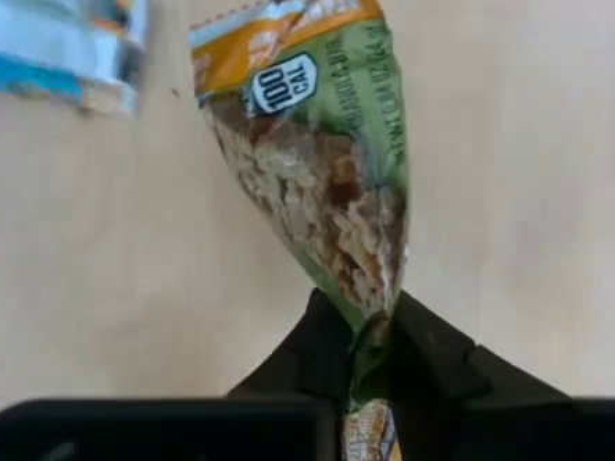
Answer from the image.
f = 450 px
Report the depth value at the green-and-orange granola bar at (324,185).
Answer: 8.3 centimetres.
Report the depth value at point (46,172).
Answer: 14.1 centimetres.
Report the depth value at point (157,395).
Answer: 17.3 centimetres.
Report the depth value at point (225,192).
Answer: 15.0 centimetres.
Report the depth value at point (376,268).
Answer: 8.3 centimetres.
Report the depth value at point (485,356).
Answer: 7.0 centimetres.
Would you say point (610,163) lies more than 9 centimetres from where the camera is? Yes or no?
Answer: Yes.
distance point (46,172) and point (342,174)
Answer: 10.7 centimetres.
